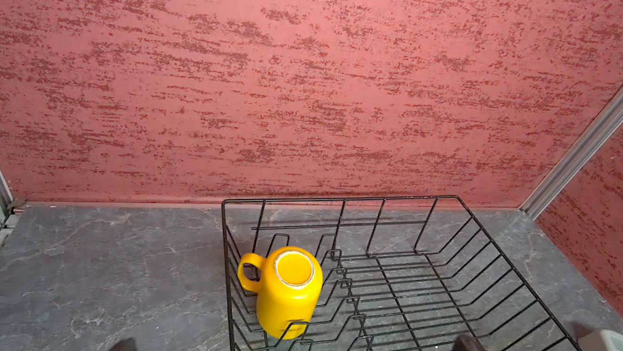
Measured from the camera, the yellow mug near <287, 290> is 38.3 cm away.
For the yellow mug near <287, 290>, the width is 9.2 cm.
